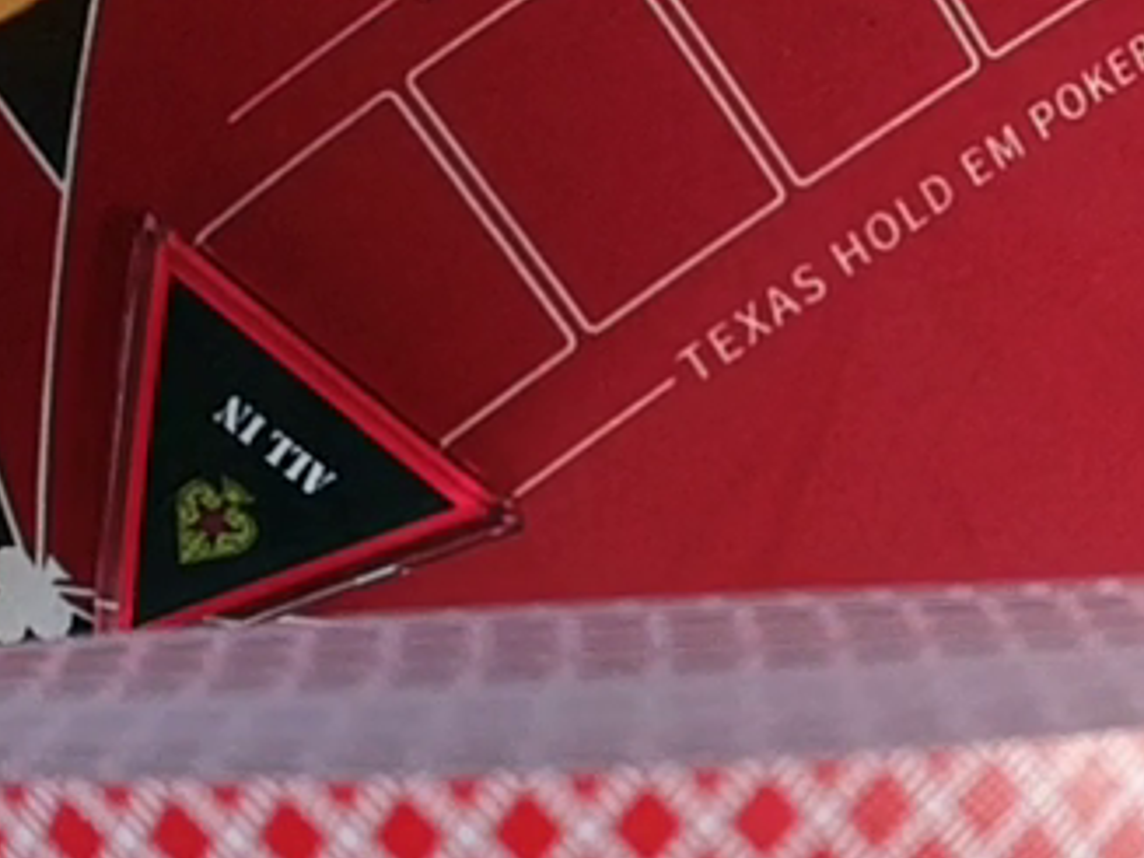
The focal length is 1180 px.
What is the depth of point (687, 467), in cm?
17.6
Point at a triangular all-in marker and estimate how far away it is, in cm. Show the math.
Pixel: (271, 488)
Edges: (121, 425), (452, 459)
Size in the image = sqrt((452 - 121)^2 + (459 - 425)^2) = 333 px
Actual size: about 4.8 cm
Distance = focal length * actual size / size in the image = 1180 * 4.8 / 333 = 17.0 cm
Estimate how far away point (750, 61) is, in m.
0.160
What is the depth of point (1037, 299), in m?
0.176
